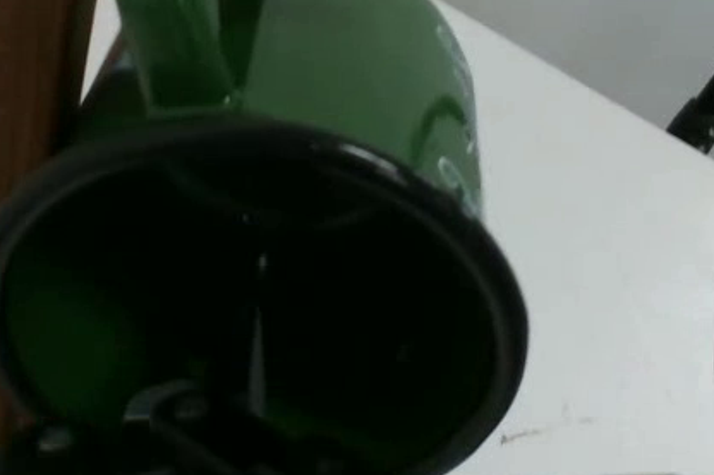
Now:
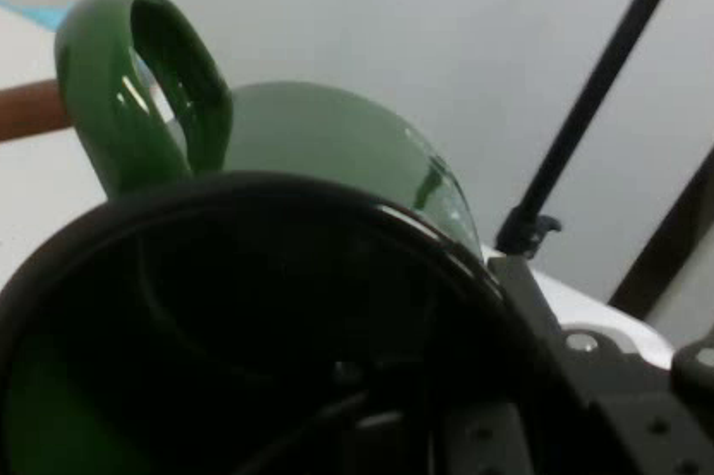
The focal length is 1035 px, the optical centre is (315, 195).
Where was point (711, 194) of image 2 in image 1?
out of view
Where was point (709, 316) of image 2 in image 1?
out of view
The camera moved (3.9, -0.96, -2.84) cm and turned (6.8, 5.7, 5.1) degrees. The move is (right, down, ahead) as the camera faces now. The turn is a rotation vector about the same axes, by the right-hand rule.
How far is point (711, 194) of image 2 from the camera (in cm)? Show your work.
In image 1: out of view, so can't triangulate
Depth ~ 122.2 cm
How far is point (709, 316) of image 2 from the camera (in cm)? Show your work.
In image 1: out of view, so can't triangulate
Depth ~ 110.7 cm
